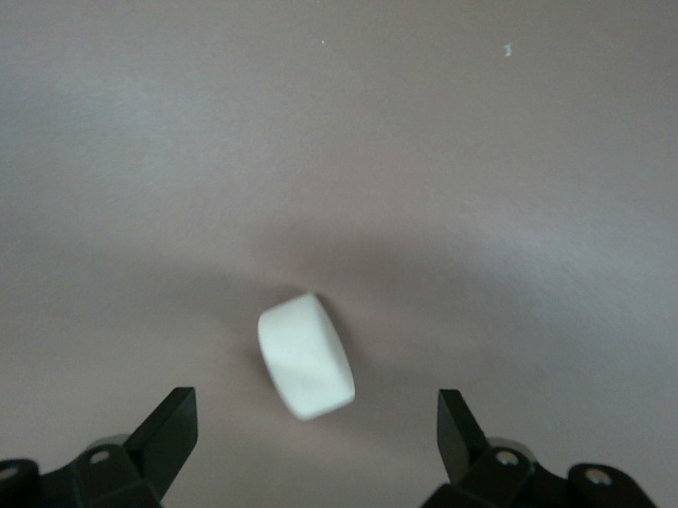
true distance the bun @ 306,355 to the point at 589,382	0.180 m
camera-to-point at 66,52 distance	0.210 m
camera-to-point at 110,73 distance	0.212 m
